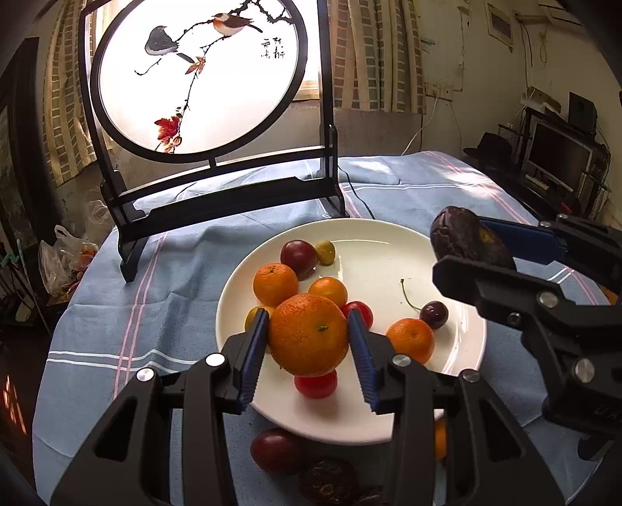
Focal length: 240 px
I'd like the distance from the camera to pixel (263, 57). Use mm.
Roughly 229 mm from the viewpoint.

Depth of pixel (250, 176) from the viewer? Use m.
Its depth is about 0.50 m.

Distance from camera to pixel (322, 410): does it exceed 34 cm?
no

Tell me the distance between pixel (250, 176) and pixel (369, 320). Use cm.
Straight line: 42 cm.

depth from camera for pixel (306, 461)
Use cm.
That's 12 cm.

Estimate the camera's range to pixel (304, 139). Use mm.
957 mm.

